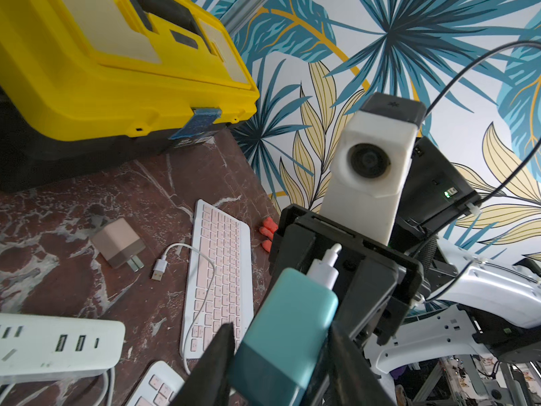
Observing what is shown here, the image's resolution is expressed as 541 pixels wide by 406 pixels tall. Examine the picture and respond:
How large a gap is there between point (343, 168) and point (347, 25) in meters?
0.592

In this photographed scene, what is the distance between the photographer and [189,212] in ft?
1.386

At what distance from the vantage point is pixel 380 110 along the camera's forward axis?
0.374ft

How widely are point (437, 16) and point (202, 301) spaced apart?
0.716 metres

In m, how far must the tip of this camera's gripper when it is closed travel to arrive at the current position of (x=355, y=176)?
0.077

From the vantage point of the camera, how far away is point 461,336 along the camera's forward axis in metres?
0.353

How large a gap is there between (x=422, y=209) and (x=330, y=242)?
105 millimetres

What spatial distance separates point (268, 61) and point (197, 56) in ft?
1.305

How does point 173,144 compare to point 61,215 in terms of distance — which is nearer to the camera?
point 61,215

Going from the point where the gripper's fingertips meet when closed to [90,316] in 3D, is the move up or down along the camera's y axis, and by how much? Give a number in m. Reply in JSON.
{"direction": "down", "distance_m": 0.064}

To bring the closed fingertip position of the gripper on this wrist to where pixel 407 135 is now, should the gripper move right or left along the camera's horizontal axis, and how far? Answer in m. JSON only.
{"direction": "right", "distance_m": 0.060}

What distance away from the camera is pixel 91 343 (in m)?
0.221

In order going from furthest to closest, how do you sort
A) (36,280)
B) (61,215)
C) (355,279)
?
(61,215) → (36,280) → (355,279)

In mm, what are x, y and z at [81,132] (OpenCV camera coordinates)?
(-141, -50, 176)

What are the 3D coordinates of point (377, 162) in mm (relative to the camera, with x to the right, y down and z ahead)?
(53, -19, 110)

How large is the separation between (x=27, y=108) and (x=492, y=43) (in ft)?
2.454

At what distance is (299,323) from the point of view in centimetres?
8.4

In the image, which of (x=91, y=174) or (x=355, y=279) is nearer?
(x=355, y=279)

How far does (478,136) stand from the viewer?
1.713ft

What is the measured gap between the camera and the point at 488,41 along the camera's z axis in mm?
463

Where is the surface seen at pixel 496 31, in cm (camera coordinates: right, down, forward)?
(47.4, -33.6, 45.4)

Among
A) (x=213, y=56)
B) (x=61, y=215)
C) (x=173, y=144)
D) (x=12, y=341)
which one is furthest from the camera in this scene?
(x=173, y=144)

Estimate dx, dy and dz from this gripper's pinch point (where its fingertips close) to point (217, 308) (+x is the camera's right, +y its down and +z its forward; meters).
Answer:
(-0.091, 0.114, 0.289)

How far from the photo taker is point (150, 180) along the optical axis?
380 millimetres

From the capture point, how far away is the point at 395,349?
41.3cm

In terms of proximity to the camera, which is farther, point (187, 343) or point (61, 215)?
point (187, 343)

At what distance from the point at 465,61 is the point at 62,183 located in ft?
2.502
